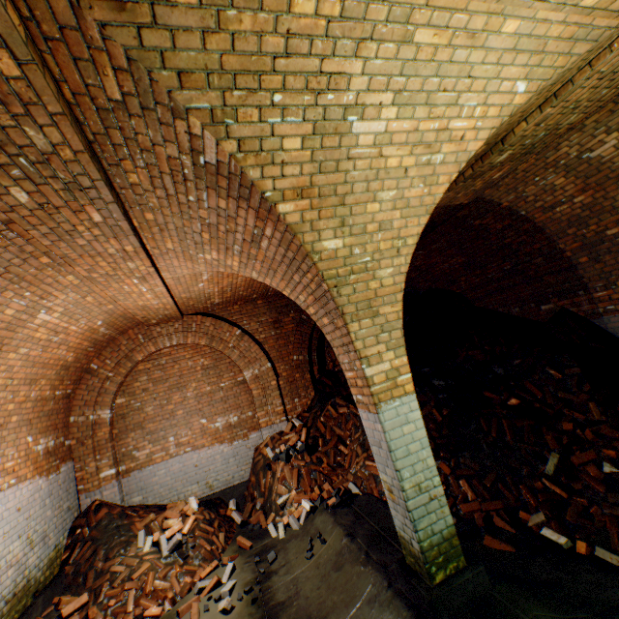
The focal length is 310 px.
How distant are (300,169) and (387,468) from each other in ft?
9.57

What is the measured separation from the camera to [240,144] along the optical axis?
2.14 metres

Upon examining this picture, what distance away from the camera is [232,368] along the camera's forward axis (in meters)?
8.09

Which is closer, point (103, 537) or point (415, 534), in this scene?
point (415, 534)

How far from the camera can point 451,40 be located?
212cm

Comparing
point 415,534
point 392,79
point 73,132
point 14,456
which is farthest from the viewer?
point 14,456

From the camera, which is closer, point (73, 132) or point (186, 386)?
point (73, 132)

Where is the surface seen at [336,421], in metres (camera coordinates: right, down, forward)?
(0.61, 2.54, 7.05)

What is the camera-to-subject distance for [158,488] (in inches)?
278

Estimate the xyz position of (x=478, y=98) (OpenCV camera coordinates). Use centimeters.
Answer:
(140, -175, 257)

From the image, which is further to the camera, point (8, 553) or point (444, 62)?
point (8, 553)

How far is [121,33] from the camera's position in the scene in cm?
154

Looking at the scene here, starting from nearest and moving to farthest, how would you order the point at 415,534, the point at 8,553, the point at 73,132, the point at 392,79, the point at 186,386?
the point at 73,132
the point at 392,79
the point at 415,534
the point at 8,553
the point at 186,386

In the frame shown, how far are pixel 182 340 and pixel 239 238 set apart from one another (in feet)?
17.0

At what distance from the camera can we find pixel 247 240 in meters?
3.24

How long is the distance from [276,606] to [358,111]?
5.49 metres

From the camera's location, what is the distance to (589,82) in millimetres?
2924

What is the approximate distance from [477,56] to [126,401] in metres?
8.50

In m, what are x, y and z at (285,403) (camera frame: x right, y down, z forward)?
(-0.61, 2.41, 7.91)

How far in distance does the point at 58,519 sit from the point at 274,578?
4142 millimetres

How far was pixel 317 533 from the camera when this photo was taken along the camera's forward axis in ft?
16.0

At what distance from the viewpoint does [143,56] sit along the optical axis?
164 cm

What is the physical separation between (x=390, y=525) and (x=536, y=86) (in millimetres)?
5251
